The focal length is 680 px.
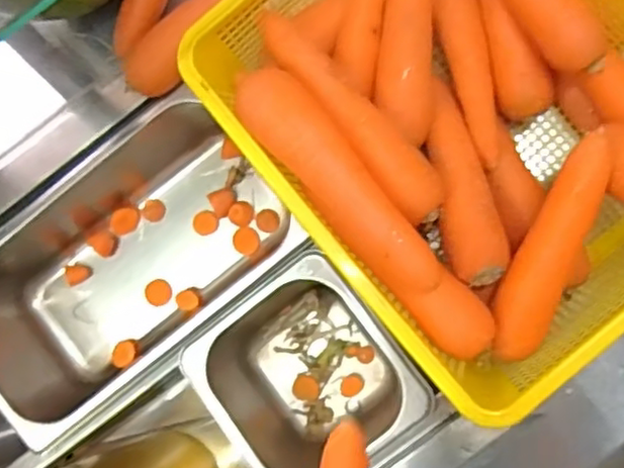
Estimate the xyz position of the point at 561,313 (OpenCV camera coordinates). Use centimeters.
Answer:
(18.8, 6.0, 49.9)

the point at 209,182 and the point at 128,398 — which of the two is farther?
the point at 209,182

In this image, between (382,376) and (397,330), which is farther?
(382,376)

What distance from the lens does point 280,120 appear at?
1.441ft

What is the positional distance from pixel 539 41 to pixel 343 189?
0.604 ft

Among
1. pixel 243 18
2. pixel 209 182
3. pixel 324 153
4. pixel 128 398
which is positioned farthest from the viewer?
pixel 209 182

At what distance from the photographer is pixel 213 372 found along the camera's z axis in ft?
2.183

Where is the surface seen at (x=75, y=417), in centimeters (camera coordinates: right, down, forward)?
(-20.2, 15.8, 61.0)

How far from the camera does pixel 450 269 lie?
0.461 meters

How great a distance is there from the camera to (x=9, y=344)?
2.234ft

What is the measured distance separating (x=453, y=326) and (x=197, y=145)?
34.1cm

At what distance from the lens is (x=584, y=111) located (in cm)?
51.5

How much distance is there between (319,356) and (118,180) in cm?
25.7

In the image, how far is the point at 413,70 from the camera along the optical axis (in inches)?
19.15

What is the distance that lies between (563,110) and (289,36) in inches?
9.03

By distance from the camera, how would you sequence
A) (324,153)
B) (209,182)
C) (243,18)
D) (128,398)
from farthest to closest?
(209,182), (128,398), (243,18), (324,153)

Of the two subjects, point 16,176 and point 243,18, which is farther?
point 16,176

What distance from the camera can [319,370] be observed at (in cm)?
67.0

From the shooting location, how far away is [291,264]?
1.896 feet

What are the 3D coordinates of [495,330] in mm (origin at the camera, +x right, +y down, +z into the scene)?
(126, 66, 461)

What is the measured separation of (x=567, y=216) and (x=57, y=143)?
1.592 feet

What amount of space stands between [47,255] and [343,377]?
1.058 ft

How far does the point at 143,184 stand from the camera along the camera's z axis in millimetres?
681
